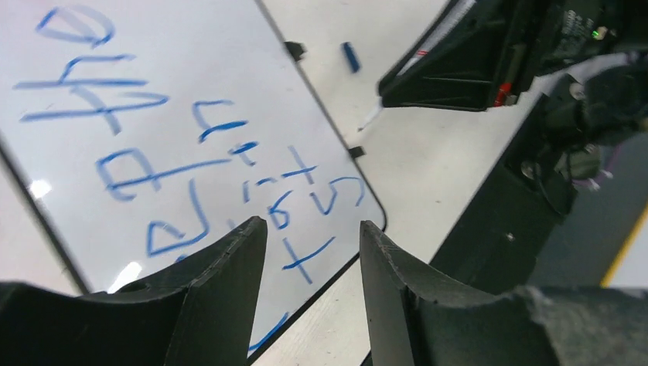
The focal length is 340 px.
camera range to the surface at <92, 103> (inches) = 9.3
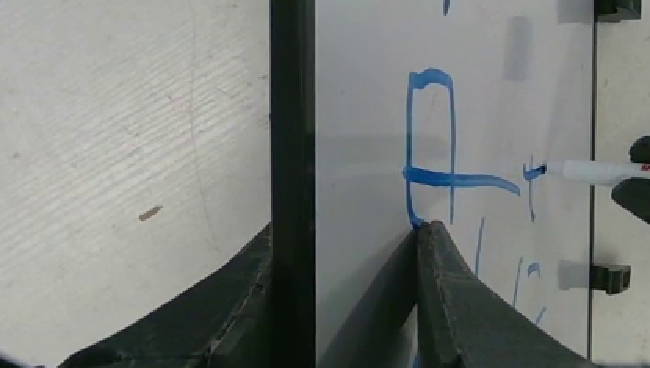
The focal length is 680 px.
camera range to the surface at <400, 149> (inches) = 5.3
